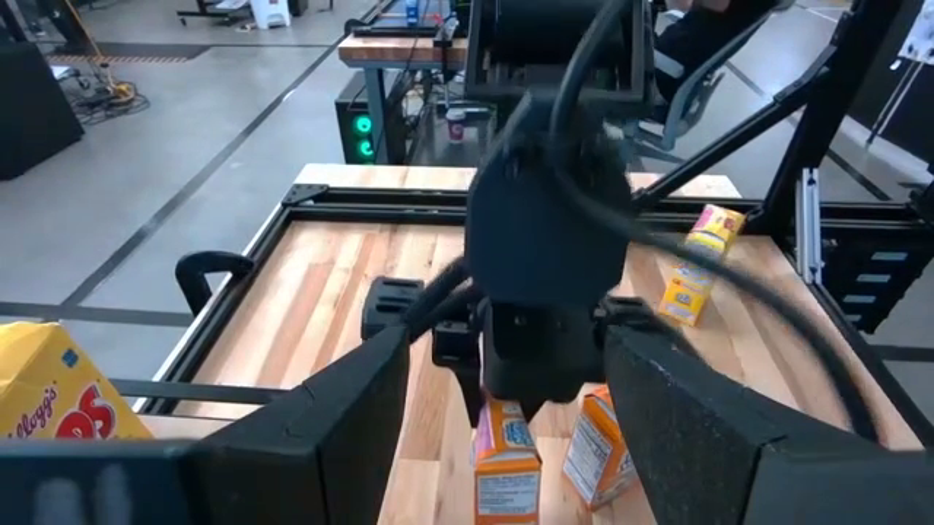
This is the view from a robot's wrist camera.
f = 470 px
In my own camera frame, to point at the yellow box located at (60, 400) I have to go down.
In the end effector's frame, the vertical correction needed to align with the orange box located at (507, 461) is 0.15 m down.
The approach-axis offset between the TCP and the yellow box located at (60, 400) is 0.07 m.
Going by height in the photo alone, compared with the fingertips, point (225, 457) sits lower.
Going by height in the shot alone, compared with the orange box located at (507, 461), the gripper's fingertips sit higher.
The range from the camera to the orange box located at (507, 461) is 0.28 m.
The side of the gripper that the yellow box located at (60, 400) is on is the left.
